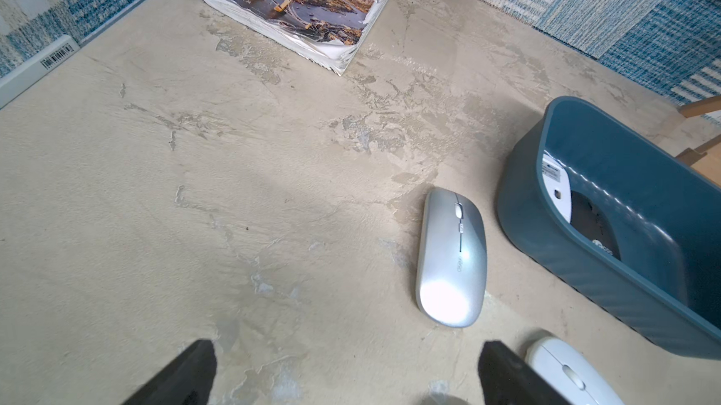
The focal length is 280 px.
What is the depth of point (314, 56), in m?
0.29
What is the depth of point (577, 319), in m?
0.25
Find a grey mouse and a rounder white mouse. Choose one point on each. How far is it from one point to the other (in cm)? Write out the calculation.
Grey mouse: pixel (451, 269), depth ≈ 20.8 cm
Rounder white mouse: pixel (556, 361), depth ≈ 21.2 cm
Gap in the image plane ≈ 10.5 cm
Depth gap = 21.2 - 20.8 = 0.4 cm
Total distance = sqrt(gap in the image plane^2 + depth gap^2) = sqrt(10.5^2 + 0.4^2) = 10.5 cm
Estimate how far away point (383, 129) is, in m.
0.28
